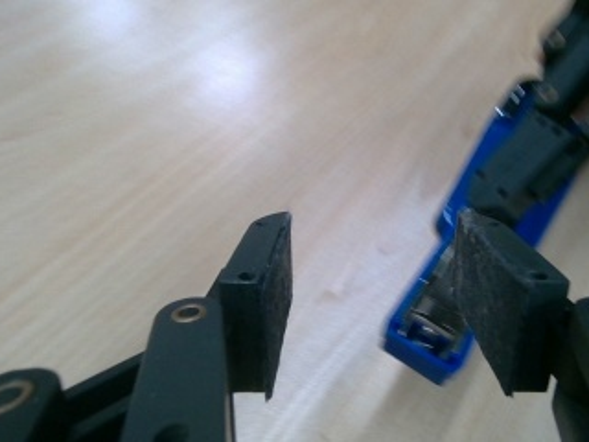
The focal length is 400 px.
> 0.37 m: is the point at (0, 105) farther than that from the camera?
no
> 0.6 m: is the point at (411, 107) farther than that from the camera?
no
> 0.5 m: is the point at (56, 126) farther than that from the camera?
no
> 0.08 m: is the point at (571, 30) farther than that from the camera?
yes
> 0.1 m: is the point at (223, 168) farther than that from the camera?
yes
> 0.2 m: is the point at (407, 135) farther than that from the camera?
yes
